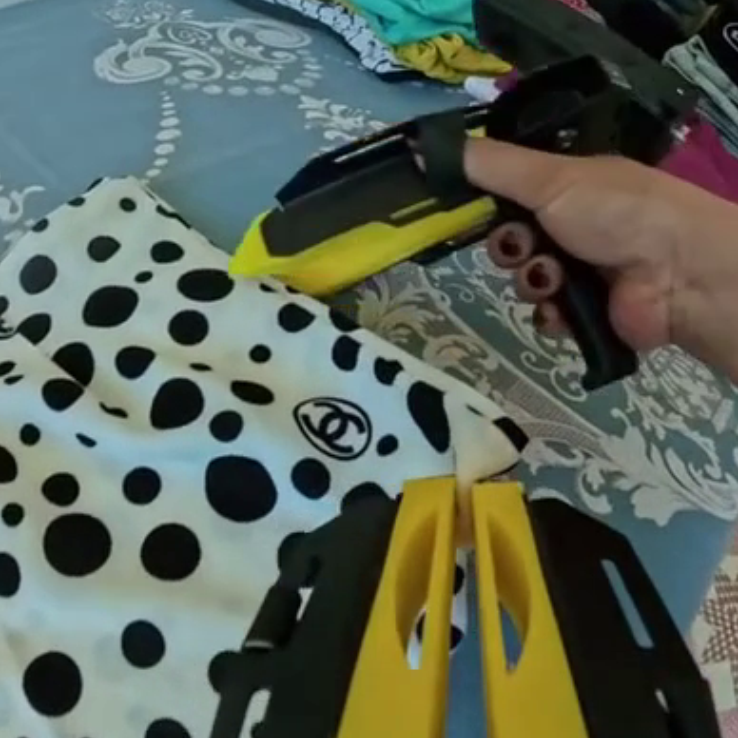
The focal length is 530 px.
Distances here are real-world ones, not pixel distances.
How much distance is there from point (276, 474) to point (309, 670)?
0.14 m

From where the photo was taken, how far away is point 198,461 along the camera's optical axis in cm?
21.6

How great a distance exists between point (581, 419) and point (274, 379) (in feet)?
0.53

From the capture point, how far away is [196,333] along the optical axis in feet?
0.81

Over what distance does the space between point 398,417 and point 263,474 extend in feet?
0.20

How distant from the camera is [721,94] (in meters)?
0.54

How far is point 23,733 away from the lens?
146mm

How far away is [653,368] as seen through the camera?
324mm

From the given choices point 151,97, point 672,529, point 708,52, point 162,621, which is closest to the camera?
point 162,621

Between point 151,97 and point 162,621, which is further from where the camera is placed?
point 151,97

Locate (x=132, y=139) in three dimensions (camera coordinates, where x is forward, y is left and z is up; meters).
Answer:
(0.383, 0.180, 0.178)

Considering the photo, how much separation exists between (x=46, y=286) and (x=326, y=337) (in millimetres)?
151

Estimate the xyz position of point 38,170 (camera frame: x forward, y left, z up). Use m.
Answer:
(0.351, 0.239, 0.154)

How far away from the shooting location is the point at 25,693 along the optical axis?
0.504 ft

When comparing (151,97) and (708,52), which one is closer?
(151,97)

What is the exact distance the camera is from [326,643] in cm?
7.7

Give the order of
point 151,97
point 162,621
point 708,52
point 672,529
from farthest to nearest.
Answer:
point 708,52, point 151,97, point 672,529, point 162,621

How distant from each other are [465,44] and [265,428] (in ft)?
1.44

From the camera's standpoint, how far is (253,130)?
1.332ft

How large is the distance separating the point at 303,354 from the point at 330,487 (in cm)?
6.5

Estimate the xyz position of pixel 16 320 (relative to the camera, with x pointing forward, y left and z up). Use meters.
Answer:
(0.247, 0.177, 0.033)

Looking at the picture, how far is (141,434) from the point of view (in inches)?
8.41

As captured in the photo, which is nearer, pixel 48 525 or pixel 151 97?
pixel 48 525
